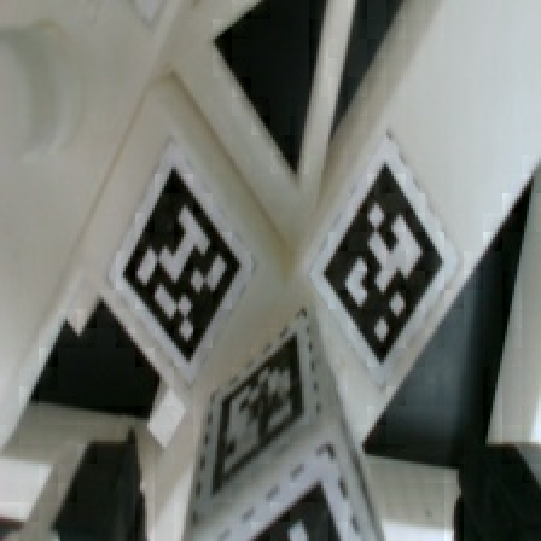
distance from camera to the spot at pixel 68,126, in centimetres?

9 centimetres.

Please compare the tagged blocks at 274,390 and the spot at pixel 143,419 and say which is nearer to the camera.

The tagged blocks at 274,390.

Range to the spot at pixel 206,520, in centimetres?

7 centimetres.

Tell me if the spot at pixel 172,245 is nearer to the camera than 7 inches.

Yes.

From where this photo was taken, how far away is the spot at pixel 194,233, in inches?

4 inches.

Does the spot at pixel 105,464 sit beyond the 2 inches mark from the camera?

Yes.

